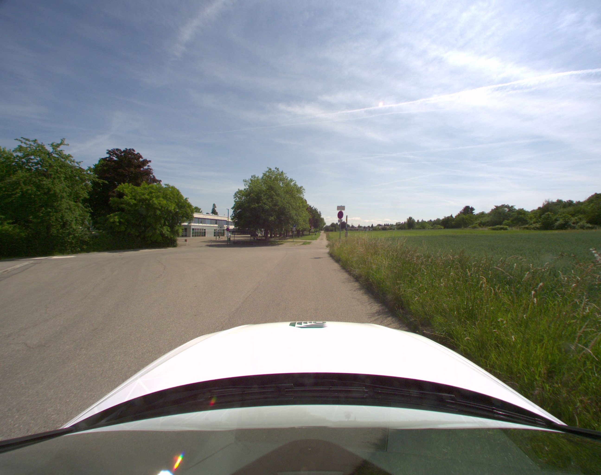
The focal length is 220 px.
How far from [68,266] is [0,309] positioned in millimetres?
11188

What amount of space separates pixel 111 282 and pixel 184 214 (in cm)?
2802

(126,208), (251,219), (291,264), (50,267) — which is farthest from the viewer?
(251,219)

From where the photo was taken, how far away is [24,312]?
4954 mm

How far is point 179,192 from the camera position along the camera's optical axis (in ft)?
115

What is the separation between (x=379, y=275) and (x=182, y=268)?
32.4ft

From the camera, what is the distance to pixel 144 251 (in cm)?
2826

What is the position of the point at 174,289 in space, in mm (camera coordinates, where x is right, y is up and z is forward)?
(-3882, -1575, 6710)

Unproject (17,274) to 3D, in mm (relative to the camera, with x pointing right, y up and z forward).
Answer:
(-14004, -1820, 10965)

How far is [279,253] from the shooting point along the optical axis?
66.0 ft

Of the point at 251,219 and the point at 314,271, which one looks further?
the point at 251,219

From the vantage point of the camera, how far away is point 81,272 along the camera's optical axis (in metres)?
10.9

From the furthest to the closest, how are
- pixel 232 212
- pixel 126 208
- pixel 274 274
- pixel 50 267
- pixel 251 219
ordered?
1. pixel 232 212
2. pixel 251 219
3. pixel 126 208
4. pixel 50 267
5. pixel 274 274

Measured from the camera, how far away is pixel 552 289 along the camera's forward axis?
2.24 m

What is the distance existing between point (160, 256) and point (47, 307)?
15.7 metres

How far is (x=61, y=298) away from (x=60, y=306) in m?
0.98

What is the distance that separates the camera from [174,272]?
33.2 feet

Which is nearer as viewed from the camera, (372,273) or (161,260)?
(372,273)

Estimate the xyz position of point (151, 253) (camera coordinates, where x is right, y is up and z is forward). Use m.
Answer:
(-17.23, -1.89, 25.26)

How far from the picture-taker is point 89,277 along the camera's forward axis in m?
9.28

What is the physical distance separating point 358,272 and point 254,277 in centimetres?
387

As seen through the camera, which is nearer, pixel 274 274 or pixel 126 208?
pixel 274 274

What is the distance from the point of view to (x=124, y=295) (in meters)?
6.18
